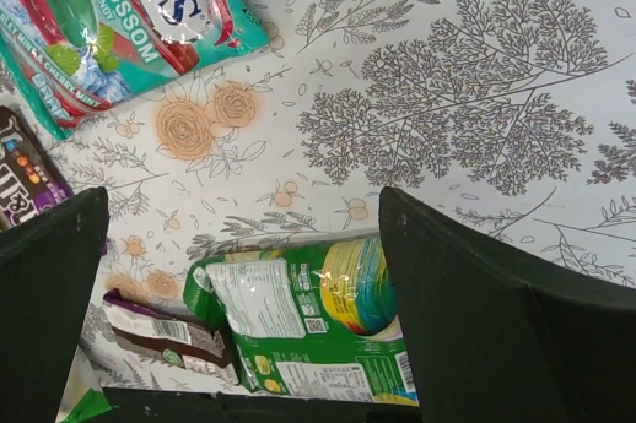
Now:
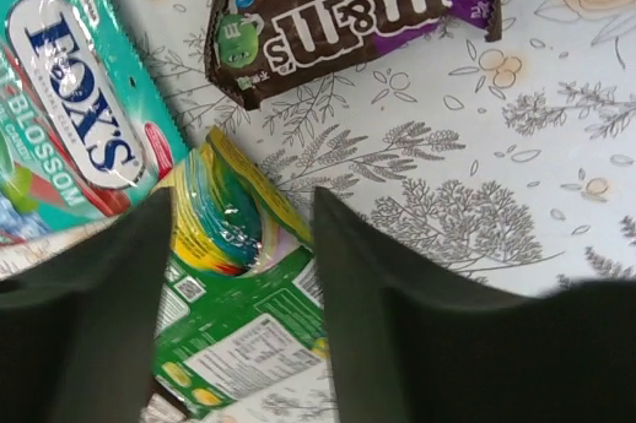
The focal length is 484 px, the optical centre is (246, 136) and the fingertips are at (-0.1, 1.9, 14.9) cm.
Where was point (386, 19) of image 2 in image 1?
out of view
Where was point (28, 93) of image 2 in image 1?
out of view
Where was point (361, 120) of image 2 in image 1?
out of view
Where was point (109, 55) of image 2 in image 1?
out of view
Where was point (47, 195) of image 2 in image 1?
[127, 53]
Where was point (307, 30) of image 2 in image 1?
out of view
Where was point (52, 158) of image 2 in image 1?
[130, 15]
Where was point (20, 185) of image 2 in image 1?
[104, 45]
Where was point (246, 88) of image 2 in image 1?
out of view
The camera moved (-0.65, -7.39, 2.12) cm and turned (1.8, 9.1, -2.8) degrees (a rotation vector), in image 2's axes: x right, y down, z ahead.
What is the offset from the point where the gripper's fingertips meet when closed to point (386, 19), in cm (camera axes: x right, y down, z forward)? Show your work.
In image 1: out of view, so can't triangulate
Depth by eye ≈ 17.8 cm
Right of the camera = (x − centre x) × depth ÷ focal length = (386 − 246) × 17.8 ÷ 484 = 5.1 cm
Down from the camera = (y − centre y) × depth ÷ focal length = (19 − 136) × 17.8 ÷ 484 = -4.3 cm
Offset = (right, down, depth) − fingertips = (5.1, -4.3, 17.8) − (-0.1, 1.9, 14.9) = (5.2, -6.2, 2.9) cm
Between the fingers? no
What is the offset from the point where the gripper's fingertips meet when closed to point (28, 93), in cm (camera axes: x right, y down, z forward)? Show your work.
In image 1: out of view, so can't triangulate
Depth by eye ≈ 22.5 cm
Right of the camera = (x − centre x) × depth ÷ focal length = (28 − 246) × 22.5 ÷ 484 = -10.1 cm
Down from the camera = (y − centre y) × depth ÷ focal length = (93 − 136) × 22.5 ÷ 484 = -2.0 cm
Offset = (right, down, depth) − fingertips = (-10.1, -2.0, 22.5) − (-0.1, 1.9, 14.9) = (-10.0, -3.9, 7.6) cm
Between the fingers? no
